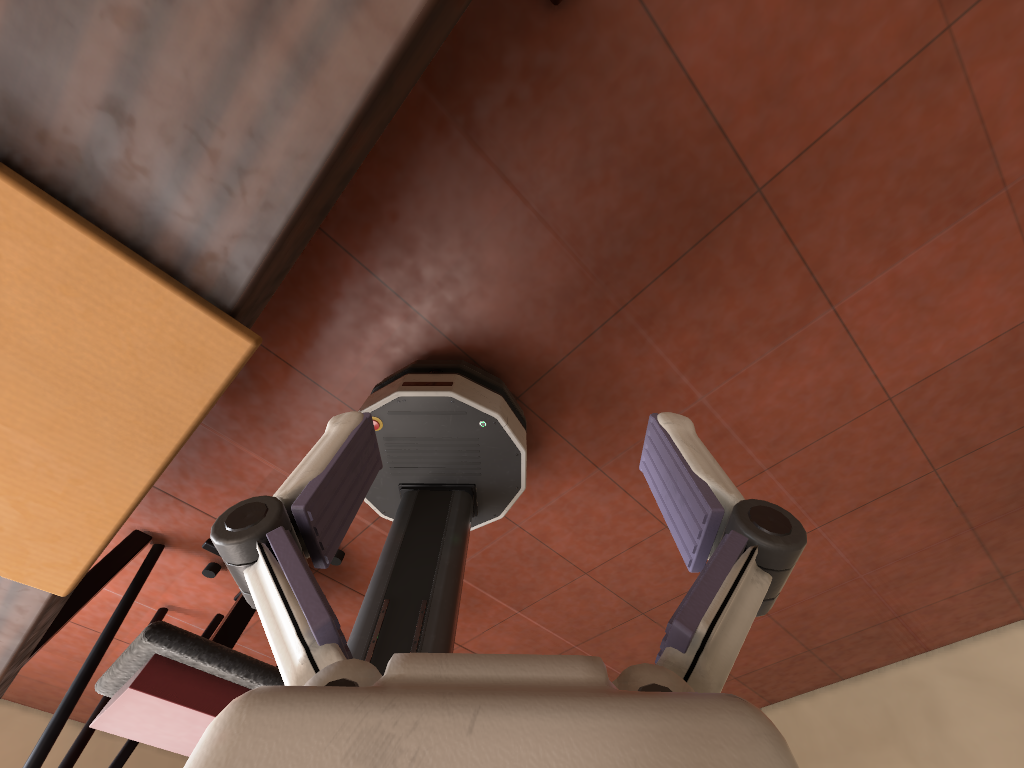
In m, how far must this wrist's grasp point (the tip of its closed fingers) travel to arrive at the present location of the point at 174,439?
0.444

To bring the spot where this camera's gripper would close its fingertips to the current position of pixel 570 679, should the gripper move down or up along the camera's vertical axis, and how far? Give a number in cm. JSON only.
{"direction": "down", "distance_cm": 2.1}

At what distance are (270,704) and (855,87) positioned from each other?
1.386 meters

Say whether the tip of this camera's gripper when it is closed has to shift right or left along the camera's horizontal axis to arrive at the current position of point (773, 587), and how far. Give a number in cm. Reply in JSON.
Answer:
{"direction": "right", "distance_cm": 6.1}

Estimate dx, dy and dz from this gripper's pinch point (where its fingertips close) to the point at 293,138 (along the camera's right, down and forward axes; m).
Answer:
(-0.173, -0.215, 0.159)

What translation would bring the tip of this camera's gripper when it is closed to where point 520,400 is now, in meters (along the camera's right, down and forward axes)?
(0.030, 0.038, 1.156)

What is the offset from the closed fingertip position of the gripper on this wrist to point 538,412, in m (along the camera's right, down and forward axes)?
(0.095, 0.081, 1.178)

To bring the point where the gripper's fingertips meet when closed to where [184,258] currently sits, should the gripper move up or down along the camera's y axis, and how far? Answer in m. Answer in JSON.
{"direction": "up", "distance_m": 0.135}

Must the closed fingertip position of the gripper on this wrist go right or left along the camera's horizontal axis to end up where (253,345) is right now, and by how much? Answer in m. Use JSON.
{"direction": "left", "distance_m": 0.252}

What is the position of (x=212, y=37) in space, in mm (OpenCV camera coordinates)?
(-215, -249, 265)

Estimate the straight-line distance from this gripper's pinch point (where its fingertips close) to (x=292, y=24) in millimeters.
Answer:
339

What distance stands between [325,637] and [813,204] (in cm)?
135.0

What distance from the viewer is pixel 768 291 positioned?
1098 mm

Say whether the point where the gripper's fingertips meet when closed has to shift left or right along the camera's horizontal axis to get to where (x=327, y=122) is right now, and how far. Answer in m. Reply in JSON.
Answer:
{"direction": "left", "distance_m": 0.143}

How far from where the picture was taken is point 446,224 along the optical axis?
102.4 cm

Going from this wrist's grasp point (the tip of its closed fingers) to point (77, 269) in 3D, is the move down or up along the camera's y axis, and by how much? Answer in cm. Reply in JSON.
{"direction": "up", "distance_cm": 11.8}

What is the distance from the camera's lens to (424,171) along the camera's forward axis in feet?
3.163

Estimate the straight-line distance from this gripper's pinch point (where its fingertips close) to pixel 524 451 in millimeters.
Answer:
960

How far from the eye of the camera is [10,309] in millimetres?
325

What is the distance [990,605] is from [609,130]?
9.322ft
